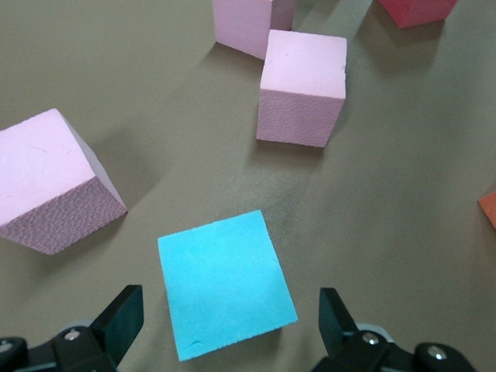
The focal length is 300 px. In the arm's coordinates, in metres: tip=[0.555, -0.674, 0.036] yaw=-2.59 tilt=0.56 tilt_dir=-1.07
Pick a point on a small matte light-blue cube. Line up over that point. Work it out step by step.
Small matte light-blue cube: at (226, 284)
Going straight down, the gripper lands at: (231, 302)
Error right in the image ≈ -0.002 m
Error up in the image ≈ 0.007 m
Image right, in the arm's axes = (cos(yaw), sin(yaw)) = (cos(-2.59), sin(-2.59)) = (-0.852, -0.524)
Image up, in the arm's axes = (-sin(yaw), cos(yaw)) = (0.524, -0.852)
Move = error right · image right + error up · image up = -0.002 · (-0.852, -0.524) + 0.007 · (0.524, -0.852) = (0.005, -0.005) m
Target = tip + move = (0.555, -0.674) + (0.005, -0.005) = (0.560, -0.679) m
Length of the move = √(0.005² + (-0.005)²) = 0.007 m
Lined up already (within 0.02 m)? 0.007 < 0.02, so yes
